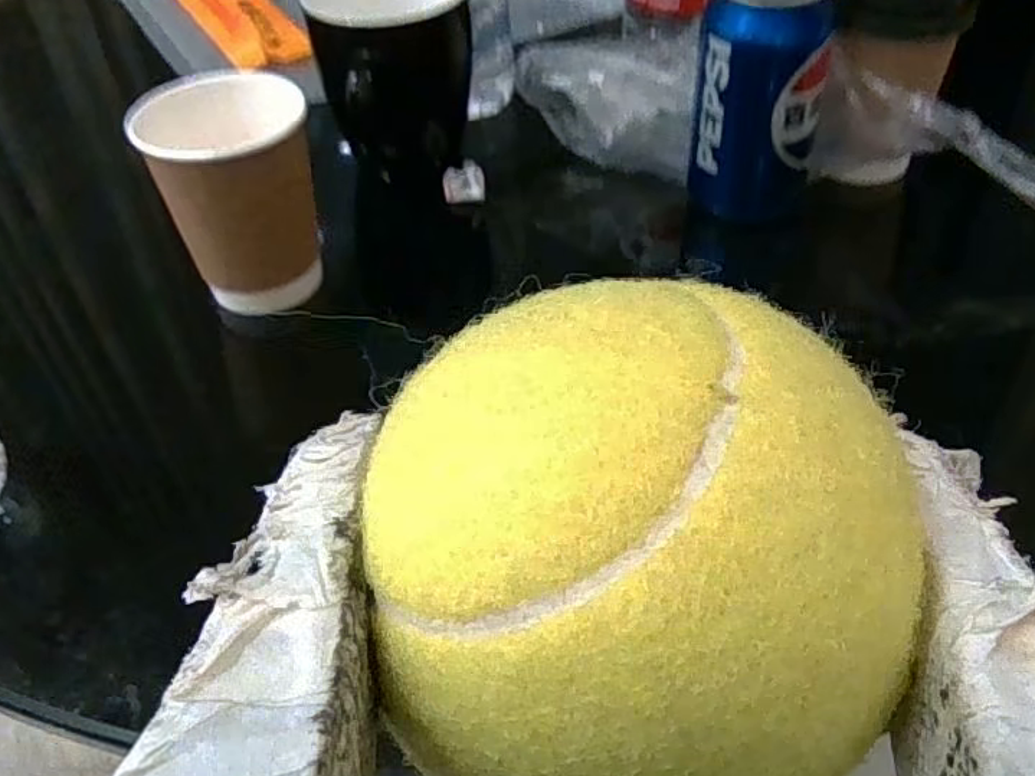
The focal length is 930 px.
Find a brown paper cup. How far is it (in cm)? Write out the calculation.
Pixel: (218, 124)
Endpoints: (210, 72), (234, 311)
Apparent size = √((234 - 210)² + (311 - 72)²) = 240 px
True size ≈ 11.5 cm
Distance = focal length × true size / apparent size = 930 × 11.5 / 240 = 44.6 cm
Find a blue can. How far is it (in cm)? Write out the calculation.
Pixel: (762, 71)
Endpoints: (697, 94), (819, 105)
Apparent size = √((819 - 697)² + (105 - 94)²) = 122 px
True size ≈ 6.2 cm
Distance = focal length × true size / apparent size = 930 × 6.2 / 122 = 47.3 cm
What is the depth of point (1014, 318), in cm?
45.4
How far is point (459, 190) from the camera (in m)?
0.534
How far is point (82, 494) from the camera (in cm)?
40.5
